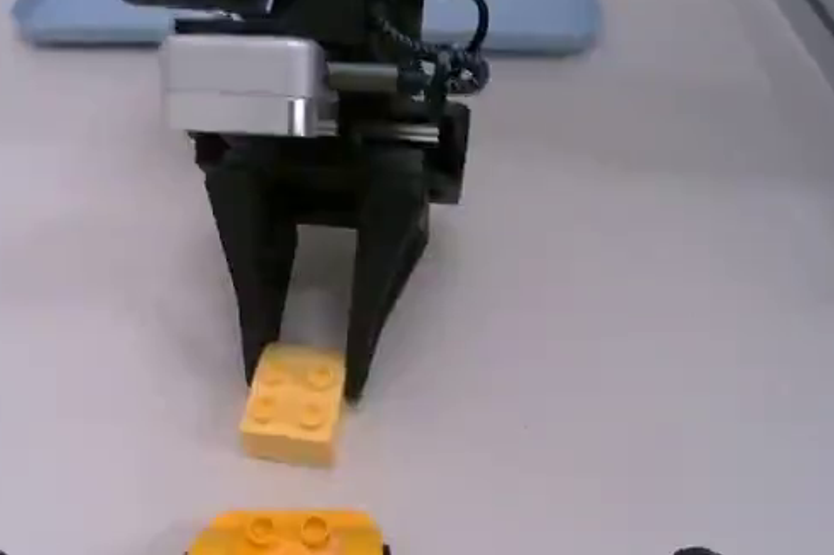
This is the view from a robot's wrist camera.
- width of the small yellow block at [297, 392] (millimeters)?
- roughly 32 mm
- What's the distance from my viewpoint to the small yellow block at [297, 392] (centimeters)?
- roughly 23.4 cm
